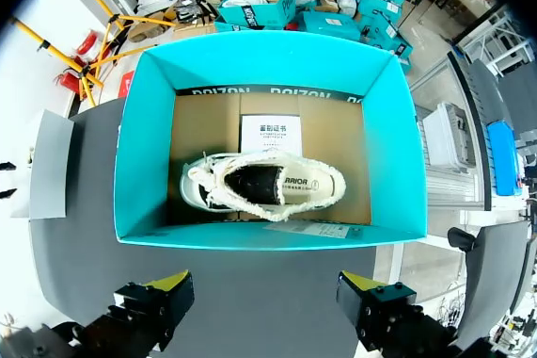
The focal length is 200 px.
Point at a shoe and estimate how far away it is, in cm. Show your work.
Location: (273, 185)
Opposite edges: (258, 216), (268, 150)
Size in pixels = √((268 − 258)² + (216 − 150)²) = 67 px
Real size ≈ 8.4 cm
Depth = focal length × real size / size in pixels = 200 × 8.4 / 67 = 25.1 cm
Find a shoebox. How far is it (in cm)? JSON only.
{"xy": [187, 105], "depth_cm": 34.1}
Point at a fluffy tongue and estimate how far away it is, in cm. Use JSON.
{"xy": [254, 184], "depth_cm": 27.8}
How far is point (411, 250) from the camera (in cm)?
105.9
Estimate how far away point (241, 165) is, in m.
0.259
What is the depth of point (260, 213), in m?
0.244
